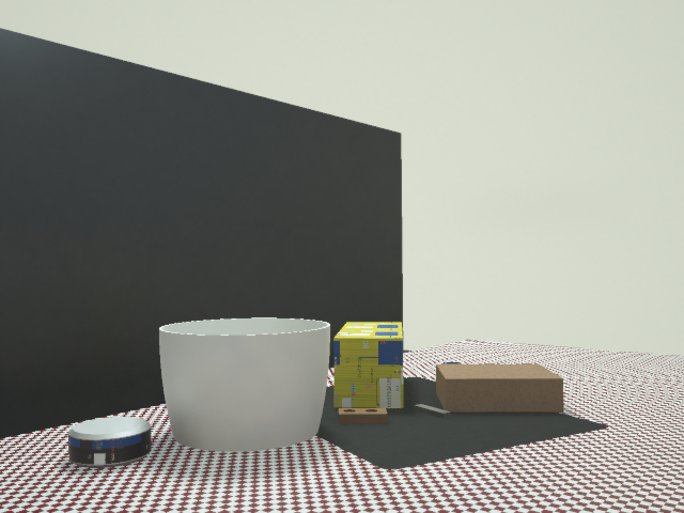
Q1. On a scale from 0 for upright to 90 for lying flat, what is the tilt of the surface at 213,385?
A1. About 5 degrees.

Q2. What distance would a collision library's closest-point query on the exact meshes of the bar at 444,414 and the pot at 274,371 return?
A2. About 0.15 meters.

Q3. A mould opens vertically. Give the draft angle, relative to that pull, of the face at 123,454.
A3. About 0 degrees.

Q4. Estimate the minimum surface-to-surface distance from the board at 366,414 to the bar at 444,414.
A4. About 0.06 meters.

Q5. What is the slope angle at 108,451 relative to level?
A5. About 90 degrees.

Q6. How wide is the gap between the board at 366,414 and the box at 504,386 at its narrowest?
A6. About 0.09 meters.

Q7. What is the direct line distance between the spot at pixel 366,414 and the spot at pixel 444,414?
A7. About 0.11 meters.

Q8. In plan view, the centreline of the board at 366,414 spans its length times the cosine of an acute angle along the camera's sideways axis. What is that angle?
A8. About 1 degree.

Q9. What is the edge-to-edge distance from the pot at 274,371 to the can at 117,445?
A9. About 0.03 meters.

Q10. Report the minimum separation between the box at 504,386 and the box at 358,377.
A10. About 0.05 meters.

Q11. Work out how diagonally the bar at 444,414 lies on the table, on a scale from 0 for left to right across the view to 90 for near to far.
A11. About 56 degrees.

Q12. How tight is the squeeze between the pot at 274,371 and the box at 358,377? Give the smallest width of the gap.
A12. About 0.06 meters.

